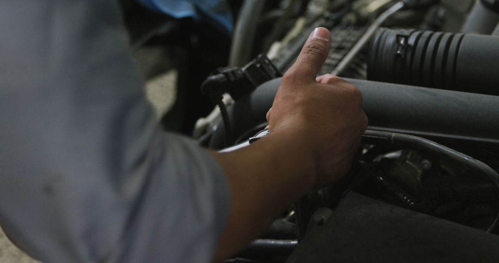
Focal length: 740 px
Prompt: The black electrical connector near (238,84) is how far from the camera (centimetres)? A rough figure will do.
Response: 62 cm or so.

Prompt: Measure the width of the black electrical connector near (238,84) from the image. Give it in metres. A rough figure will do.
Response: Somewhere near 0.03 m.

